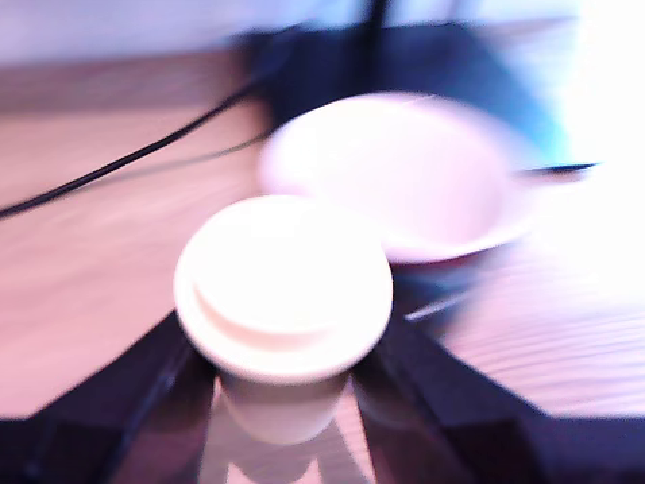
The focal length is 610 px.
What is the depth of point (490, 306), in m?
0.272
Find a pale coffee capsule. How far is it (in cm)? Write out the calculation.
Pixel: (284, 289)
Edge pixels: (182, 253), (360, 359)
Size in the image = sqrt((360 - 182)**2 + (359 - 253)**2) = 207 px
Real size ~ 3.1 cm
Distance = focal length * real size / size in the image = 610 * 3.1 / 207 = 9.1 cm
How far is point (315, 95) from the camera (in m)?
0.403
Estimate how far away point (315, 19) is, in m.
0.473
